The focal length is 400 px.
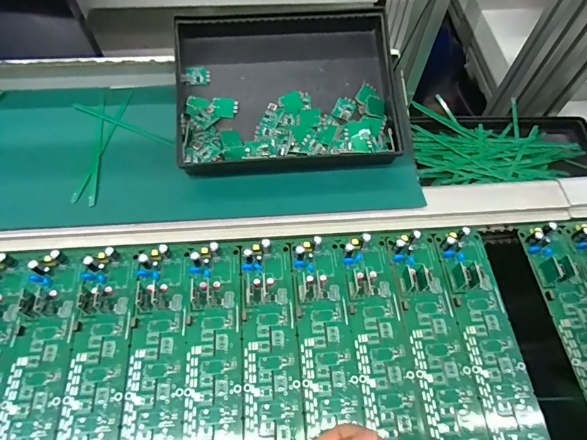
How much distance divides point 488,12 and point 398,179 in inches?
21.93

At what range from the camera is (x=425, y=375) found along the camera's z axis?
33.8 centimetres

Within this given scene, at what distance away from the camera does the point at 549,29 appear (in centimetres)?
59.1

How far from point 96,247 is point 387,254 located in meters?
0.28

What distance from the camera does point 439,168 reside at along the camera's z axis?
545 millimetres

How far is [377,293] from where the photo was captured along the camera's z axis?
37.3 cm

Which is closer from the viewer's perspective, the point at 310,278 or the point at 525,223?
the point at 310,278

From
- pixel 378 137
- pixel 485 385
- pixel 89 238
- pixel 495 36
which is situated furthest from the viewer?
pixel 495 36

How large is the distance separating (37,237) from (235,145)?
0.21 meters

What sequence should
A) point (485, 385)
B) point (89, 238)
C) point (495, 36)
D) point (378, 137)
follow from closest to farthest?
point (485, 385) → point (89, 238) → point (378, 137) → point (495, 36)

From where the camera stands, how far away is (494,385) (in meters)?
0.34

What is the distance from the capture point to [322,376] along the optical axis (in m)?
0.34

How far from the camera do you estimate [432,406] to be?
1.068 ft

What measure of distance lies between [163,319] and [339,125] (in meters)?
0.26

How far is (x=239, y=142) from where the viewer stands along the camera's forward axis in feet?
1.37

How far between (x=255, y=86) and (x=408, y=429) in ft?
1.19

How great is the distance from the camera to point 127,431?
0.31 meters

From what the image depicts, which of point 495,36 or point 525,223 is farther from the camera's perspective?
point 495,36

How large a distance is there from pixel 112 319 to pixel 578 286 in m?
0.43

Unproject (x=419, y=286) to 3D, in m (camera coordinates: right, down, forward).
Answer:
(0.117, 0.062, 0.375)

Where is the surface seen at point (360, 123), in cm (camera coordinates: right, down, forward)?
(7.1, -10.3, 43.0)

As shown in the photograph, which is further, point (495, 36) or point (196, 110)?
point (495, 36)

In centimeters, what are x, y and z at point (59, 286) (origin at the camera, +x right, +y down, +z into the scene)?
(-21.5, 6.1, 36.7)
